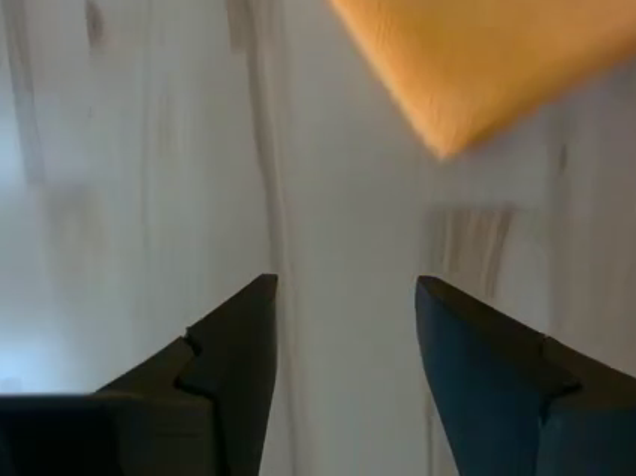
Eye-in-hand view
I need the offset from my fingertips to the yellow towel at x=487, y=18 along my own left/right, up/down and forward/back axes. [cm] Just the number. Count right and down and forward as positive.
[+5, -6, +7]
